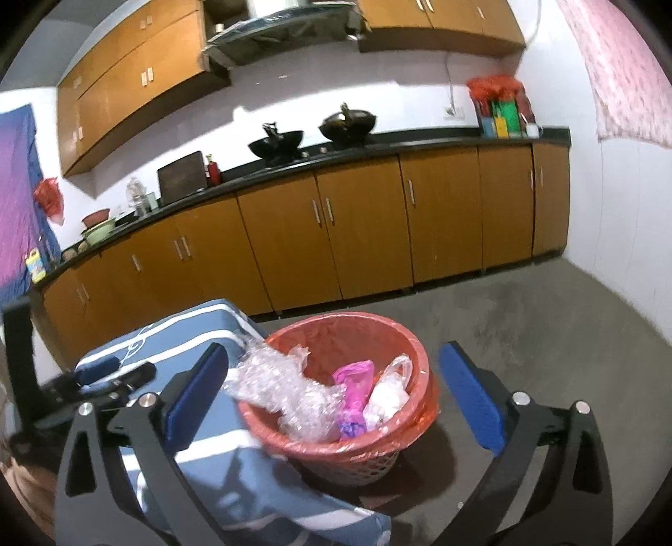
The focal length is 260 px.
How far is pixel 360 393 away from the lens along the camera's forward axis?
0.330m

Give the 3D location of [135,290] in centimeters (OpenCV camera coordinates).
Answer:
(-126.2, 10.2, 127.8)

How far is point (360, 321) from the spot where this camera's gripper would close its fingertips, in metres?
0.322

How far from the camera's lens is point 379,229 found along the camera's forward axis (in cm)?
115.9

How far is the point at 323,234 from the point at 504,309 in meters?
0.929

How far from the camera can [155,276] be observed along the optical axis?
1242 mm

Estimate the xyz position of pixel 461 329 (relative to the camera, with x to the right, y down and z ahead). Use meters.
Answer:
(0.546, 0.241, 0.999)

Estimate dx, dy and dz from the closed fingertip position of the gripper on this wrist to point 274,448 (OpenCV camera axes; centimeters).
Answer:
(-7.0, 16.4, 11.1)

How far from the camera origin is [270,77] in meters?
1.273

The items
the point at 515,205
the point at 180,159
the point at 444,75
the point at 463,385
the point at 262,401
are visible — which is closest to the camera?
the point at 463,385

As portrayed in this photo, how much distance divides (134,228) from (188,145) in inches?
28.67

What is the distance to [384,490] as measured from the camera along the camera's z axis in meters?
0.353

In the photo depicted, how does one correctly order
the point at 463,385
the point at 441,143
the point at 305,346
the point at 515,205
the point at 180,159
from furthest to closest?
1. the point at 180,159
2. the point at 515,205
3. the point at 441,143
4. the point at 305,346
5. the point at 463,385

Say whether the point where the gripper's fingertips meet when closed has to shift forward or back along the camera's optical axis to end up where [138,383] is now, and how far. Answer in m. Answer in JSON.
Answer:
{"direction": "forward", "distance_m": 0.023}

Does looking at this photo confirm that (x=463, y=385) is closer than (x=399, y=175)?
Yes

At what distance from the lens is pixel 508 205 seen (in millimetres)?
1082

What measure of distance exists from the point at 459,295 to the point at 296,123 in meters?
1.388

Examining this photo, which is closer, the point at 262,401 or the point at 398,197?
the point at 262,401

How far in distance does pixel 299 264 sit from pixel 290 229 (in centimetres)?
17.6

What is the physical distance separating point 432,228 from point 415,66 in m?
1.155

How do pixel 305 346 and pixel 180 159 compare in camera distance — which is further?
pixel 180 159

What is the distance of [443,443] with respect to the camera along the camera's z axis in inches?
19.61

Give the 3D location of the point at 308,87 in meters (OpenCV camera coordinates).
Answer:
(-0.168, -1.180, 1.312)

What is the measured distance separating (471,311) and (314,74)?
1.645 metres

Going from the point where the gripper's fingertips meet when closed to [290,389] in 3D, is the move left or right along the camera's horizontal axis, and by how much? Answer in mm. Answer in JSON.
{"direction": "left", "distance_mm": 59}

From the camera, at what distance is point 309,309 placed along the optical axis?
4.586 ft

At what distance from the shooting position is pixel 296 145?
1.219 meters
